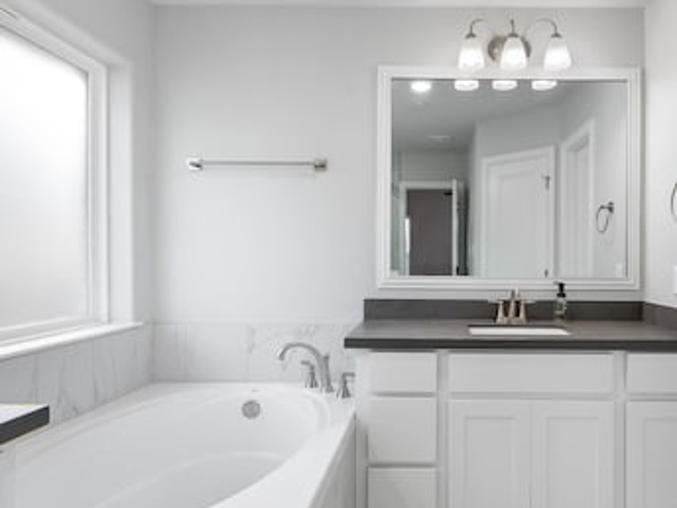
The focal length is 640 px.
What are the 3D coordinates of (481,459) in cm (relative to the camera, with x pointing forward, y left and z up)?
(229, -53, -77)

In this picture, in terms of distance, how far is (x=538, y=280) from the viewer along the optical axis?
2854mm

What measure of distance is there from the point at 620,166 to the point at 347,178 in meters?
1.26

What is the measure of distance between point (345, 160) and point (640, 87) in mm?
1391

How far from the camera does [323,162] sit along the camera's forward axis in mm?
2963

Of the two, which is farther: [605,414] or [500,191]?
[500,191]

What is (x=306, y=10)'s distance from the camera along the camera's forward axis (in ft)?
9.90

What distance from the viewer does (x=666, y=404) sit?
2188 millimetres

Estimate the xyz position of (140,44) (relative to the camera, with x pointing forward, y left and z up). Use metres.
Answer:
(2.98, 0.84, 0.91)

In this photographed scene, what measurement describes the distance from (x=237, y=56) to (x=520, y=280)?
5.43ft

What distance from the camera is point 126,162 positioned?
114 inches

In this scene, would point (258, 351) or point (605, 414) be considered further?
point (258, 351)

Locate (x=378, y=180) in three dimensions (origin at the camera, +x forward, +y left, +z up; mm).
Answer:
(2934, -194, 334)

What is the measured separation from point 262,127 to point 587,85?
1.51m

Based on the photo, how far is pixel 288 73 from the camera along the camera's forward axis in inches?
119

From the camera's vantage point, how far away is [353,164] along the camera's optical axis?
2966mm

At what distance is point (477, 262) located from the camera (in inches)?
114

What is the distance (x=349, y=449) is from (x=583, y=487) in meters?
0.88

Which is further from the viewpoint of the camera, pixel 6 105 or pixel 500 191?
pixel 500 191

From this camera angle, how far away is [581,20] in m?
2.85

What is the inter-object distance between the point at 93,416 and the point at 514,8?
8.01 ft
